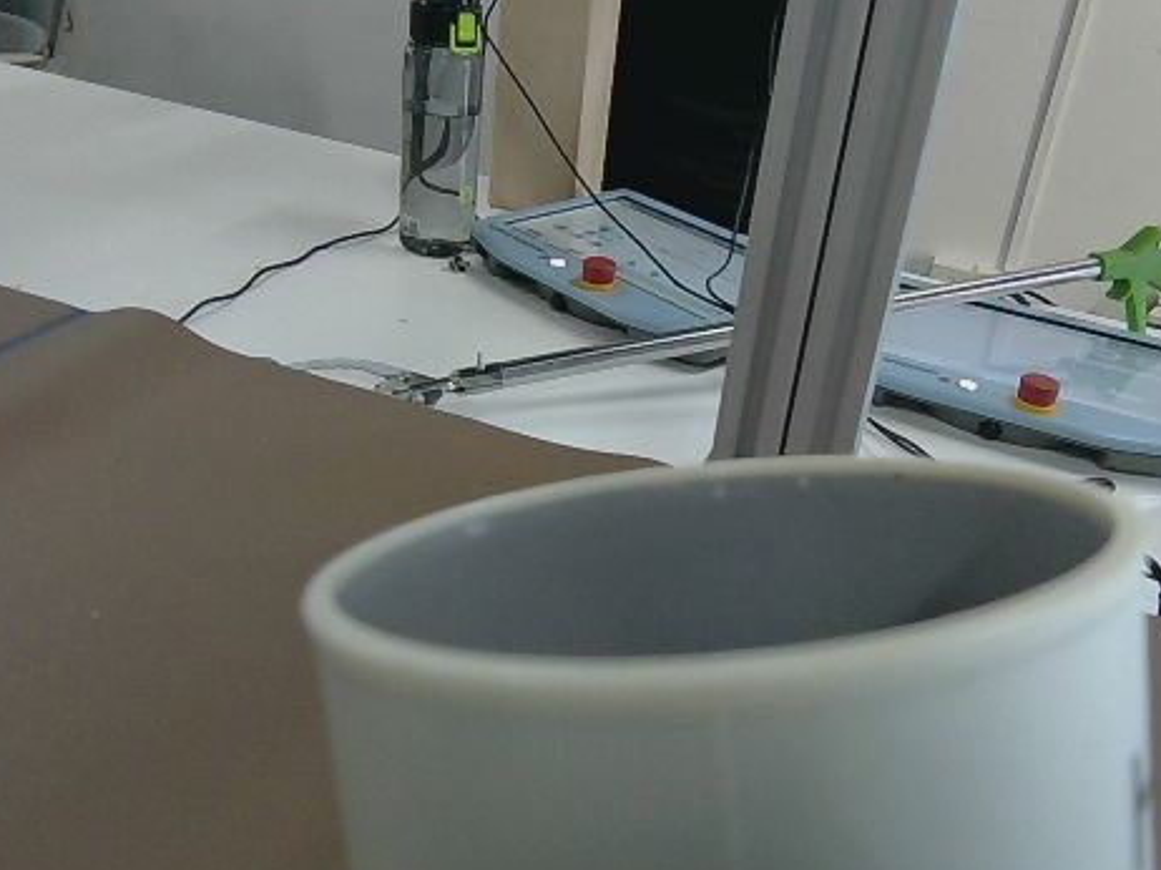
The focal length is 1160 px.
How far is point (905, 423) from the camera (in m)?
0.872
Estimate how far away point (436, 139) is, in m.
1.018
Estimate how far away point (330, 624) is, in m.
0.126
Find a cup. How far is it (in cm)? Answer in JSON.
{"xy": [730, 748], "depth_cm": 10.9}
